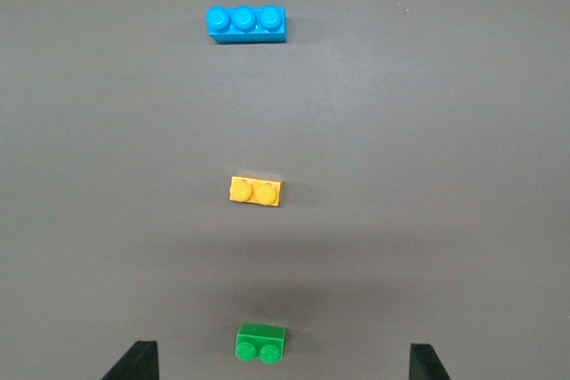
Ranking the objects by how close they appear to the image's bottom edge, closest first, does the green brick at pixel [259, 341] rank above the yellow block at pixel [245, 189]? Yes
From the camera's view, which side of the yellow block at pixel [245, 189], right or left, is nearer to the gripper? Right
